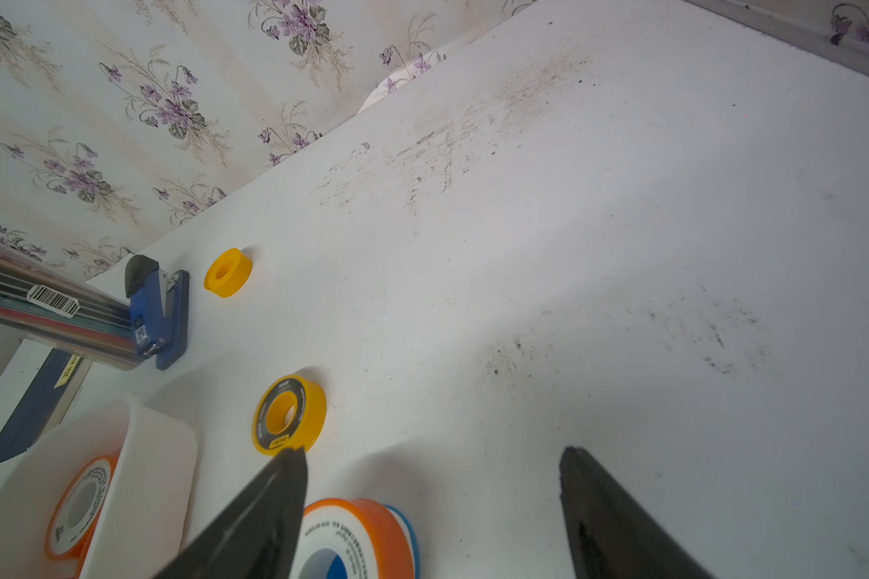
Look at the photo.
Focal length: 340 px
Input: To approach the plain yellow roll at 228,273 from its side facing away from the gripper, should you come in from the right or left, in the camera's view?
[a] left
[b] right
Output: a
Input: If you stood in front of the camera looking at it, would the blue stapler be on your right?
[a] no
[b] yes
Output: b
Input: To set a cup down as far from the blue stapler as possible, which side of the image should it go on, left or right?
[a] left
[b] right
Output: b
